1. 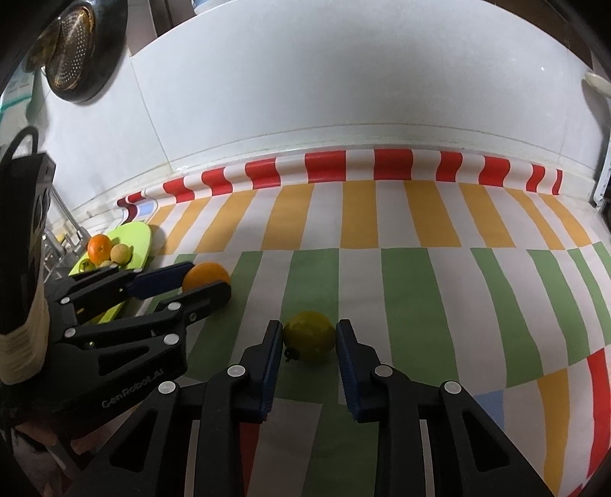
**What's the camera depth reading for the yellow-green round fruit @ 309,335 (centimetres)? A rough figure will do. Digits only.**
11

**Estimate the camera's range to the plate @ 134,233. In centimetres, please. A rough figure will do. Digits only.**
25

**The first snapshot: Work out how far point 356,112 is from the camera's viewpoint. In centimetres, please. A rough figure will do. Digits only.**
22

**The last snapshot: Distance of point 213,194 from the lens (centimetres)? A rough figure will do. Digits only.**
29

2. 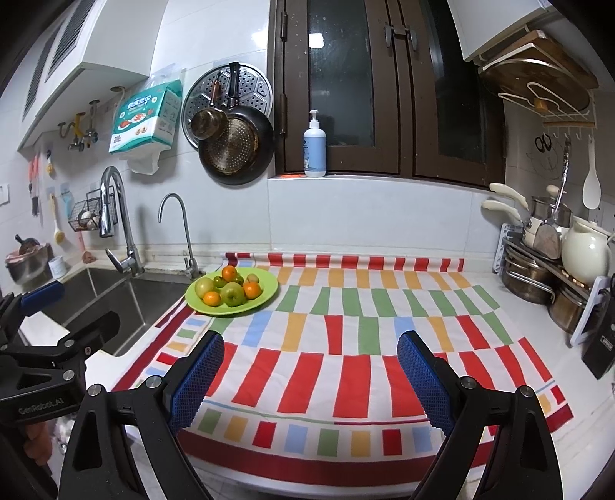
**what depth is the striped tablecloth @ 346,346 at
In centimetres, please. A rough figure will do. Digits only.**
37

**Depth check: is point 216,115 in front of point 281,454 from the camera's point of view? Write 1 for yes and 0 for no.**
0

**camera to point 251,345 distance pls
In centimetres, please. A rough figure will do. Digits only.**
38

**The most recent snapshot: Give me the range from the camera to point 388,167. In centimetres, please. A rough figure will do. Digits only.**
62

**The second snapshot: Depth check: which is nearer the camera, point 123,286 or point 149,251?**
point 123,286

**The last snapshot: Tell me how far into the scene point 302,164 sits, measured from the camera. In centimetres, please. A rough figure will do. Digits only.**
65

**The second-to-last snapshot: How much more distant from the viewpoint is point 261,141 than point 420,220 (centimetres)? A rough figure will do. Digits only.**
6

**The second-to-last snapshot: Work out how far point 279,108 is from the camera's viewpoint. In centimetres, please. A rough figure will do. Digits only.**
22

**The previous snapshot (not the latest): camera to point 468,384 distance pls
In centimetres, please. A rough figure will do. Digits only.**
10

